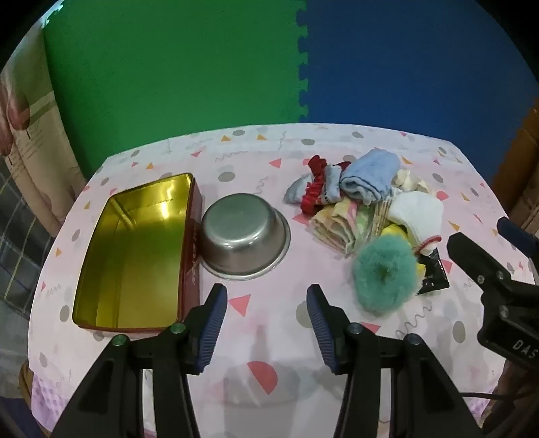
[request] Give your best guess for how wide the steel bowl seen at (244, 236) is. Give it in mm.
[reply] The breadth of the steel bowl seen at (244, 236) is about 115 mm.
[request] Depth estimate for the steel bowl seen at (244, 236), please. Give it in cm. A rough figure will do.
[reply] Seen from the camera, the steel bowl seen at (244, 236) lies at a depth of 23 cm.
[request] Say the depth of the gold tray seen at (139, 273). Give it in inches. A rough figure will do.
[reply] The depth of the gold tray seen at (139, 273) is 10 in.
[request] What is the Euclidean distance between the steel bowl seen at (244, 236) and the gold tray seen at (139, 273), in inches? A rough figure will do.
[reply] The steel bowl seen at (244, 236) and the gold tray seen at (139, 273) sit about 7 in from each other.
